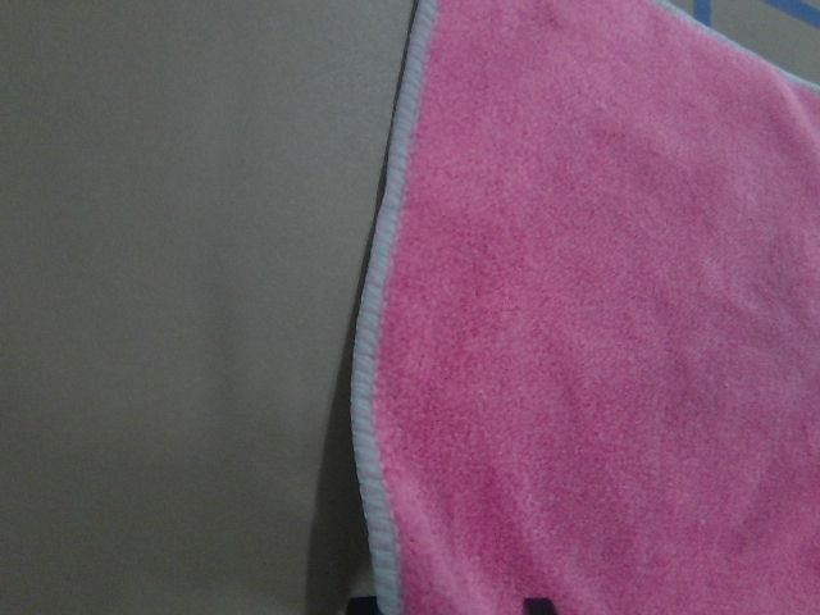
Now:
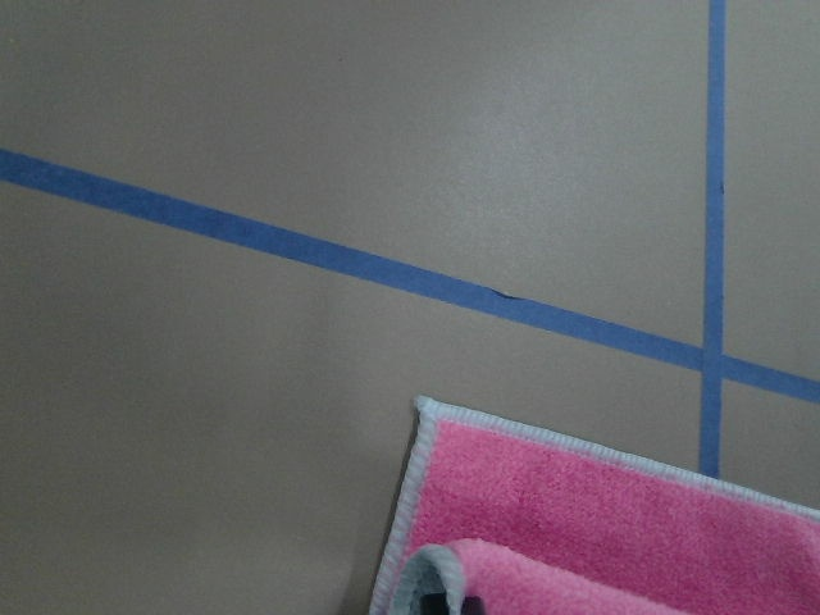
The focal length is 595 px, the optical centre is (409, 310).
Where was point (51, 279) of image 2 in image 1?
out of view
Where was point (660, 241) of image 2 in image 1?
out of view
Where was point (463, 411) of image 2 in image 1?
out of view
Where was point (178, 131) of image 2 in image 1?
out of view
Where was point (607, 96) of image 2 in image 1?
out of view
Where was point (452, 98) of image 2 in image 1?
out of view
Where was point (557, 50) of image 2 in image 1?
out of view
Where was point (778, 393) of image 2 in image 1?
out of view
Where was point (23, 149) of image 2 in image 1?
out of view
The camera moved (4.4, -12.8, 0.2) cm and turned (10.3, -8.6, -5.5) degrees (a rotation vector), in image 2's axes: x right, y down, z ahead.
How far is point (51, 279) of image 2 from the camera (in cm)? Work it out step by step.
In image 1: out of view, so can't triangulate
Depth by eye ~ 18.2 cm
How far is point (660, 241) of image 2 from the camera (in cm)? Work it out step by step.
In image 1: out of view, so can't triangulate
Depth by eye ~ 25.5 cm
